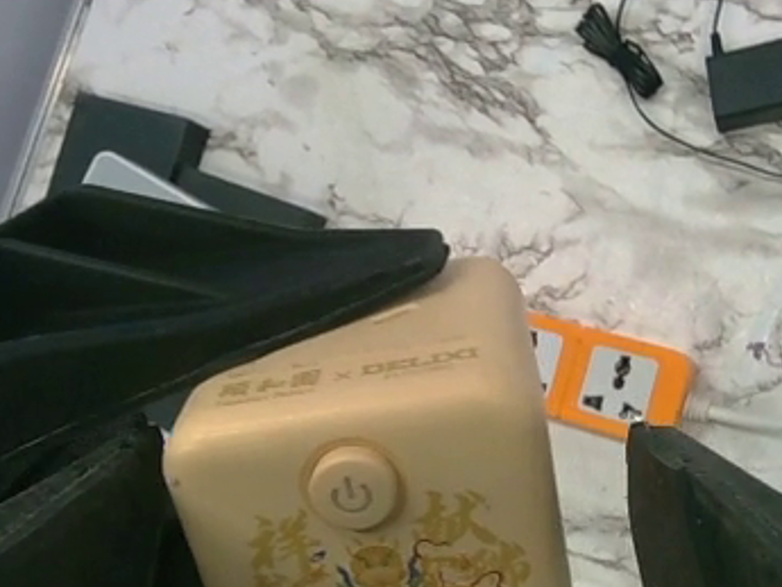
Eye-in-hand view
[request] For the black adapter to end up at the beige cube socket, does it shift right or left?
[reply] Left
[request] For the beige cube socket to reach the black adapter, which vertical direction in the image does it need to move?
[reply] Up
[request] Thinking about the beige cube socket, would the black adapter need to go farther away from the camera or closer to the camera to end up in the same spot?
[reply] Closer
